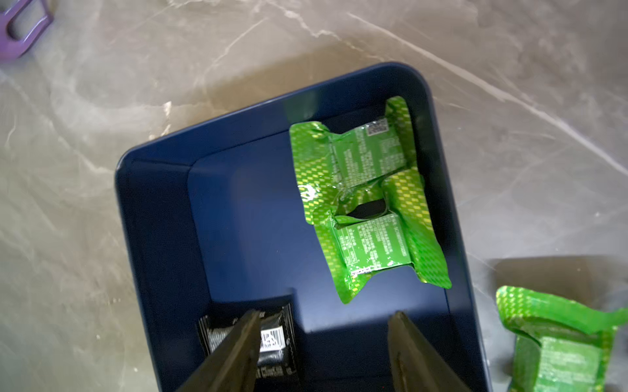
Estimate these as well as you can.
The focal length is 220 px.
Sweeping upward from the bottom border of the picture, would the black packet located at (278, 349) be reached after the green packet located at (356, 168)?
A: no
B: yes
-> A
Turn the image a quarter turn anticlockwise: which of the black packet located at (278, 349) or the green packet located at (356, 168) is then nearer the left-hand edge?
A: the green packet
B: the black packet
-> A
